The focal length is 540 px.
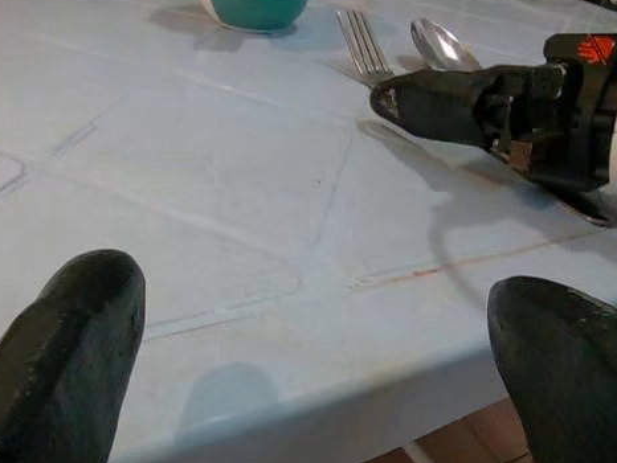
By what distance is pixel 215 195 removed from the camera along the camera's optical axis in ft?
0.658

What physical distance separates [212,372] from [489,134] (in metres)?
0.161

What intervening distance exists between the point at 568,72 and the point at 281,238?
12.6 cm

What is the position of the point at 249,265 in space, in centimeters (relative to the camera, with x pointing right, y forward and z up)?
(-1.9, 17.0, -1.1)

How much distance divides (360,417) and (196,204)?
0.308ft

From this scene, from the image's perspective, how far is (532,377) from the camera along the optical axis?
87 millimetres

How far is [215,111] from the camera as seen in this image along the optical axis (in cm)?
26.1

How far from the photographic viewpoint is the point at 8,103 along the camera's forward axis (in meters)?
0.238

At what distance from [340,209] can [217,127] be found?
0.078 metres

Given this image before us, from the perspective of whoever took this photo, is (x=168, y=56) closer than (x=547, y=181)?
No

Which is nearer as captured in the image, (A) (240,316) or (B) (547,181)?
(A) (240,316)

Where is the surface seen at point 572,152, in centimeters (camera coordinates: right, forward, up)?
(10.3, 21.7, 3.1)

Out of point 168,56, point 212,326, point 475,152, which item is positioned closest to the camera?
point 212,326

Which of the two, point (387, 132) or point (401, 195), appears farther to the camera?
point (387, 132)

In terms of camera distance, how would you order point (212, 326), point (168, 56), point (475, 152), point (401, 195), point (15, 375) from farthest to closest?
point (168, 56), point (475, 152), point (401, 195), point (212, 326), point (15, 375)

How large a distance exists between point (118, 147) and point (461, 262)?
0.464ft

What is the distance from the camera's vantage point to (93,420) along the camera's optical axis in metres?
0.074

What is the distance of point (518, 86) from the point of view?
22.1cm

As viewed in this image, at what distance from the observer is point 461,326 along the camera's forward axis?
0.163 metres

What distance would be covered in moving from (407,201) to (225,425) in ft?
0.409

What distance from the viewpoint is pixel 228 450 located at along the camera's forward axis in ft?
0.422

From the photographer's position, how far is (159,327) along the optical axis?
143 millimetres

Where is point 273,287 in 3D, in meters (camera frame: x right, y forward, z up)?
(-0.011, 0.164, -0.017)
